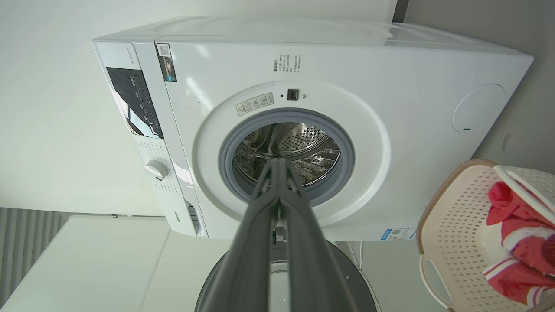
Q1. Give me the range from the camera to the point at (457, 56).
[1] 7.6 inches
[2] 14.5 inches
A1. 2

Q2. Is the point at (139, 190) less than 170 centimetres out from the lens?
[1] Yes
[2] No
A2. 1

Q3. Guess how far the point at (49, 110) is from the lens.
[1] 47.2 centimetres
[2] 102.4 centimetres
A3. 2

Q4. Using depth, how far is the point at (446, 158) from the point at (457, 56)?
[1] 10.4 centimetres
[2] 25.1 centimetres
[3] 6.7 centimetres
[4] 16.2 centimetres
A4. 2

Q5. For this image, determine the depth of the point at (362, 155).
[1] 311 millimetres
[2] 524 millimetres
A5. 2

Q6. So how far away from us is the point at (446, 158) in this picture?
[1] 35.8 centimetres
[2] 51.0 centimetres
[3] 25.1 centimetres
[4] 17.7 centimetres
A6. 2

